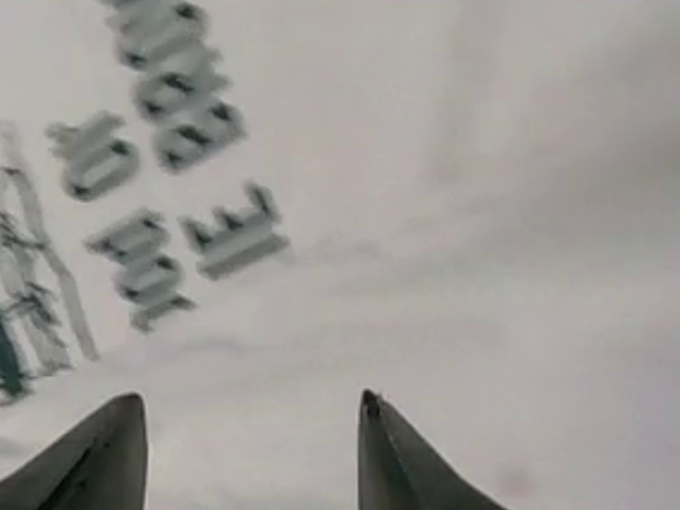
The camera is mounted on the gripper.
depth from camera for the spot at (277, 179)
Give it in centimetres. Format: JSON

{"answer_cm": 28.0}

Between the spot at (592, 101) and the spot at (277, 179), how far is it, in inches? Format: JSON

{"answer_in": 3.6}

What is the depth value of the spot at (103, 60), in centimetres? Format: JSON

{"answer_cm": 30.7}

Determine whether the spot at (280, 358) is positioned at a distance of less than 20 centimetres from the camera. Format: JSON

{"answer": false}

